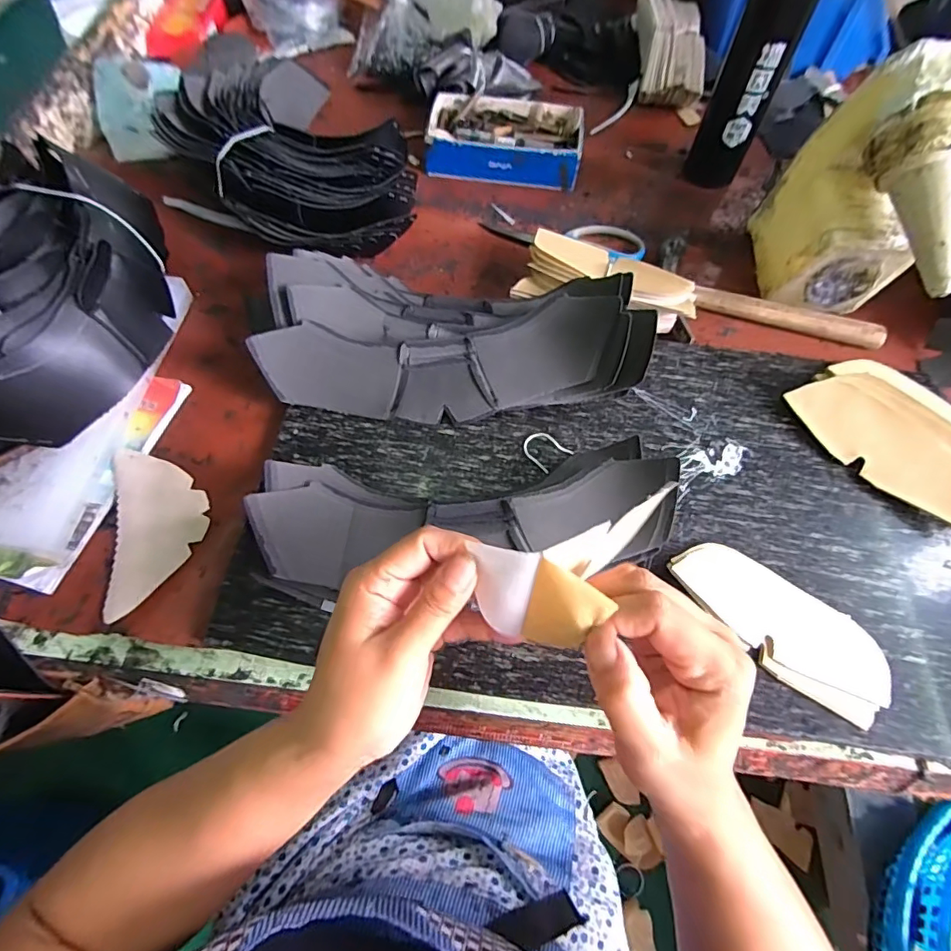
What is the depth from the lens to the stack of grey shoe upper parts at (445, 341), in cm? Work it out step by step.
Edges: (245, 341), (647, 370)
Real size across the view ≈ 37.0 cm
Size in pixels = √((647 − 245)² + (370 − 341)²) = 403 px
Focal length ≈ 510 px
Depth = focal length × real size ÷ size in pixels = 510 × 37.0 ÷ 403 = 46.8 cm
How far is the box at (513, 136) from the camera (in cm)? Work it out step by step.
Edges: (425, 131), (582, 151)
Real size across the view ≈ 20.1 cm
Size in pixels = √((582 − 425)² + (151 − 131)²) = 158 px
Depth = focal length × real size ÷ size in pixels = 510 × 20.1 ÷ 158 = 64.9 cm
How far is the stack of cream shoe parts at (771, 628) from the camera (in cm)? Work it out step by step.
Edges: (669, 562), (891, 694)
Real size across the view ≈ 20.2 cm
Size in pixels = √((891 − 669)² + (694 − 562)²) = 258 px
Depth = focal length × real size ÷ size in pixels = 510 × 20.2 ÷ 258 = 39.9 cm
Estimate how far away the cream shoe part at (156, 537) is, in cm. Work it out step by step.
Edges: (124, 449), (109, 625)
Real size across the view ≈ 15.0 cm
Size in pixels = √((124 − 109)² + (625 − 449)²) = 177 px
Depth = focal length × real size ÷ size in pixels = 510 × 15.0 ÷ 177 = 43.2 cm
